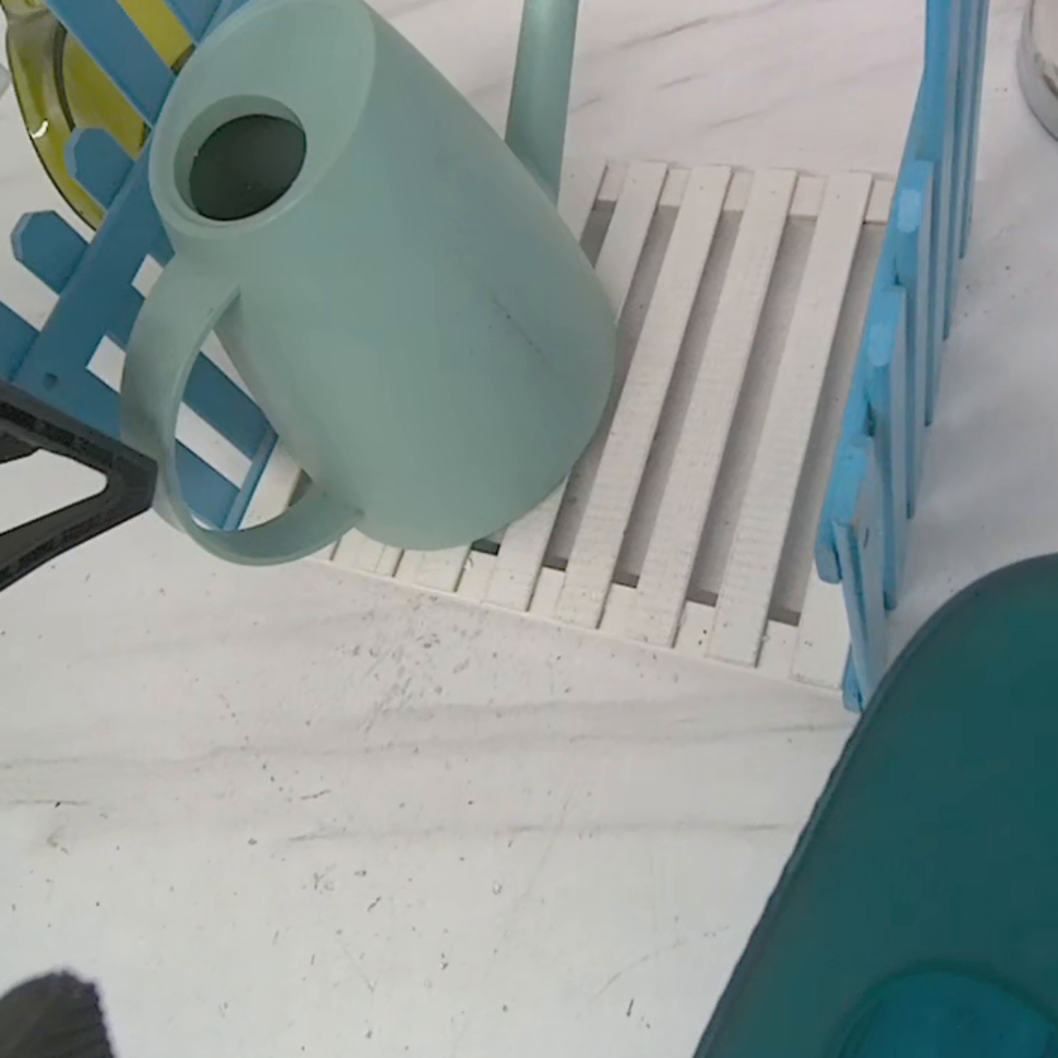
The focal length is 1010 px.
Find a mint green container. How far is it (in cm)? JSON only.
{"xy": [379, 265], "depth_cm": 31.2}
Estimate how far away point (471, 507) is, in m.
0.39
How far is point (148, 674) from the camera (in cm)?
46.4
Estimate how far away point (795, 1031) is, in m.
0.18
